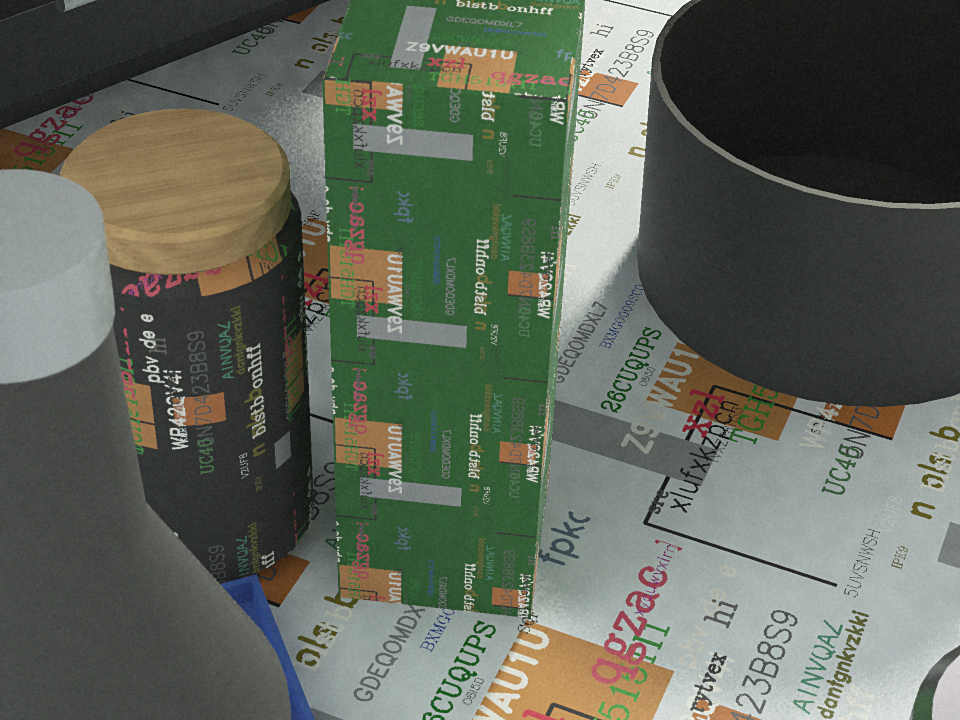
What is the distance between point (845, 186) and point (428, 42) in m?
0.348

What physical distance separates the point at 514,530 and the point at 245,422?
9.2cm

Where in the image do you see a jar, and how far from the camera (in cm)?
(209,327), 53.5 cm

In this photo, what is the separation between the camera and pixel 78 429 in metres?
0.278

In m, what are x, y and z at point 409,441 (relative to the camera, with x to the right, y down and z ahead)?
(-0.022, 0.025, 0.560)

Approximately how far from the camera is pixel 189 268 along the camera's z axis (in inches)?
20.59

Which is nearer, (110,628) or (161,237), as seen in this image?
(110,628)

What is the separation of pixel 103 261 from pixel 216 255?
0.256 meters

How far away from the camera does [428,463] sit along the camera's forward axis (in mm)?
565

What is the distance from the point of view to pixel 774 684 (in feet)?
1.933

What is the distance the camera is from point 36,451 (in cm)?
27.6

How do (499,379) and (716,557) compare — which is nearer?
(499,379)

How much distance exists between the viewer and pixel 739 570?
626mm

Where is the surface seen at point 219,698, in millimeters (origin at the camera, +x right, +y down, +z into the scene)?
(-46, 60, 321)

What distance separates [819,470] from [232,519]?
0.715 feet

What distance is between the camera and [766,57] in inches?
30.47

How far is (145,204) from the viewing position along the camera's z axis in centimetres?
52.6

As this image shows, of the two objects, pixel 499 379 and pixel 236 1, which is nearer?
pixel 499 379
